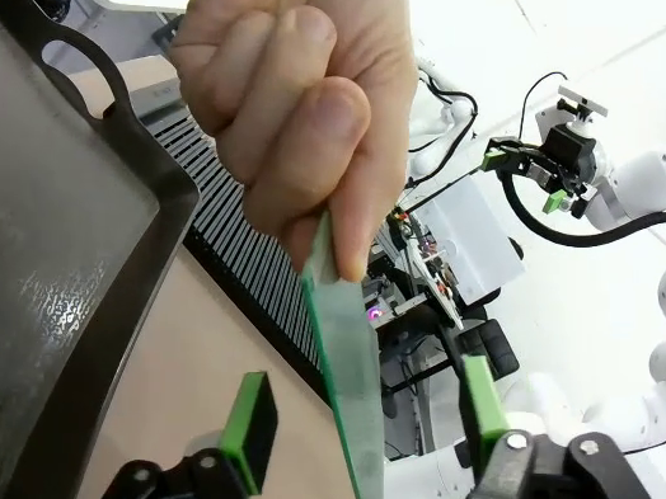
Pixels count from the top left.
What is the range offset of point (580, 291) behind point (544, 414) in m? Just the number.
2.83
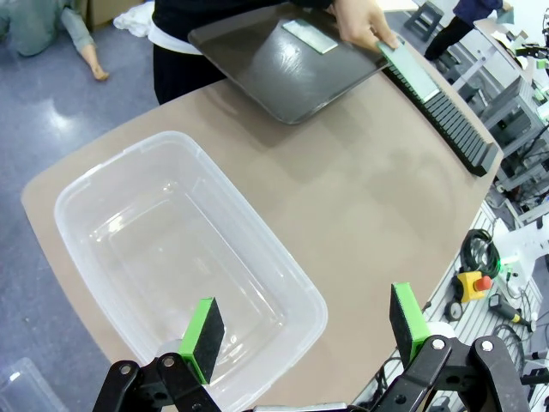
What is the range offset of point (424, 18) behind point (467, 372) in m? Just the number.
2.74
